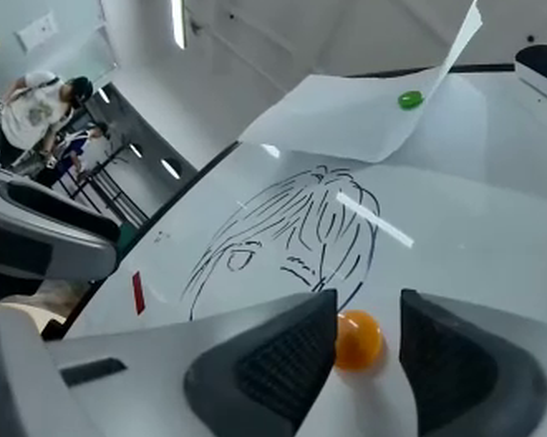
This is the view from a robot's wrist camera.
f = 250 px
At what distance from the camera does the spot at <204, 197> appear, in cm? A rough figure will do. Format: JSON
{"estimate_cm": 32}
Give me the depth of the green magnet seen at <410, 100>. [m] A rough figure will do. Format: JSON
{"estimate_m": 0.23}
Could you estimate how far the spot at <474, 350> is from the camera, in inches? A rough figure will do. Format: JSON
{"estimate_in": 2}
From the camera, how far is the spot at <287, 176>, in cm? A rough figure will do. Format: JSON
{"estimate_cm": 26}
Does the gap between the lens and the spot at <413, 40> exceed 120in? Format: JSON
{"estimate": false}
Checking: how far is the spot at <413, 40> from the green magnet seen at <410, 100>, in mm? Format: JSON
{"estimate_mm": 2338}
